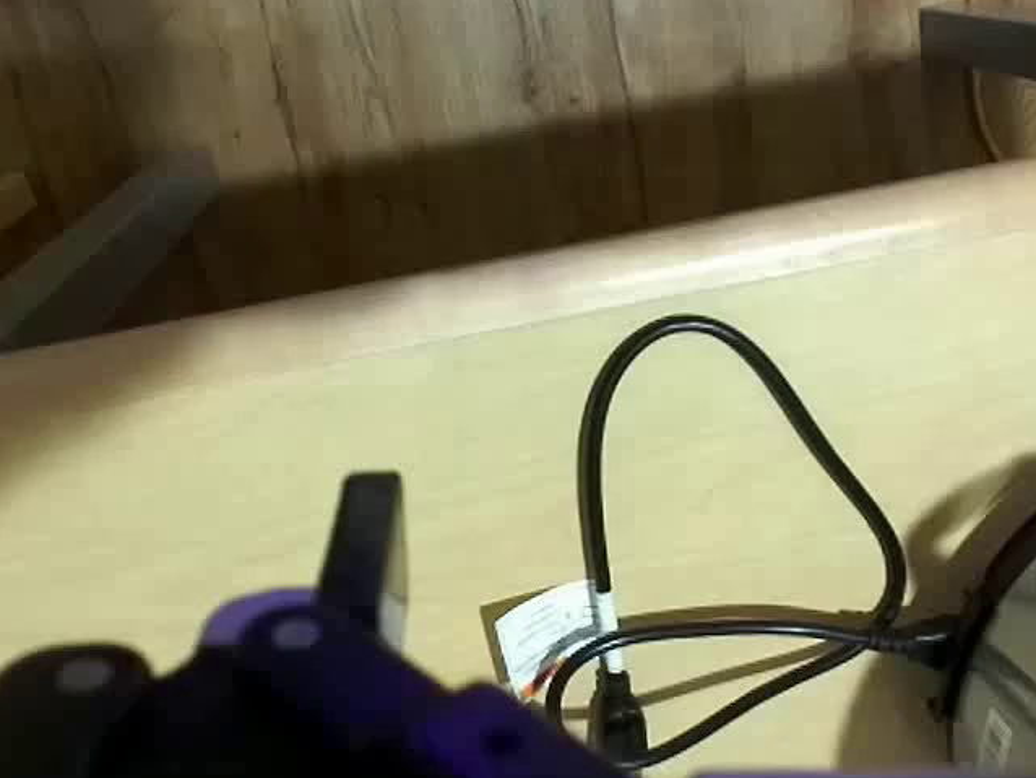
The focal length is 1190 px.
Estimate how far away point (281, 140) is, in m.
1.273
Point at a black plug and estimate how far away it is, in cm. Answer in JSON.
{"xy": [616, 712], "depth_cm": 57.5}
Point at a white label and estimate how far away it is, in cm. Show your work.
Pixel: (544, 627)
Edges: (501, 655), (596, 626)
Size in pixels = √((596 − 501)² + (655 − 626)²) = 99 px
Physical size ≈ 4.8 cm
Distance from the camera = focal length × physical size ÷ size in pixels = 1190 × 4.8 ÷ 99 = 57.7 cm
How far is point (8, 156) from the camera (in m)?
1.287
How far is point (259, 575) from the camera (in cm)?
56.3
